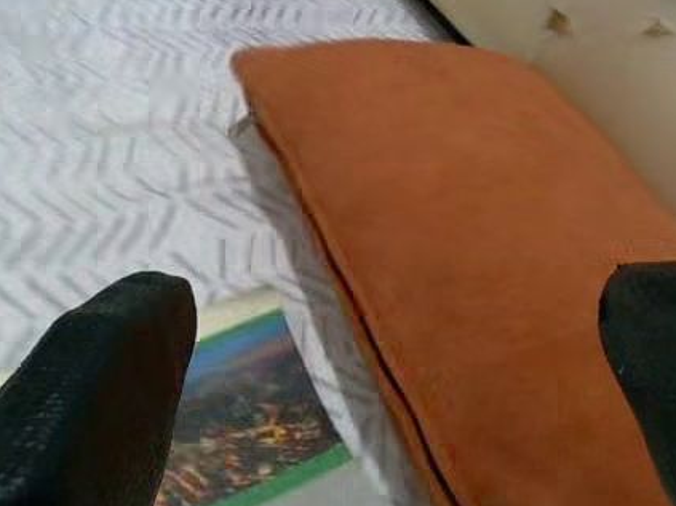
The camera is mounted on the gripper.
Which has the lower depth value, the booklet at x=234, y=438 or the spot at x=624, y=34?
the booklet at x=234, y=438
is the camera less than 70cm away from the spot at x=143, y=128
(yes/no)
yes
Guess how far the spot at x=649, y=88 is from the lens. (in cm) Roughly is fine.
41cm
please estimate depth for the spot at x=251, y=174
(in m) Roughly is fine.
0.44m
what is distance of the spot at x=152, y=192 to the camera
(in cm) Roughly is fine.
42cm
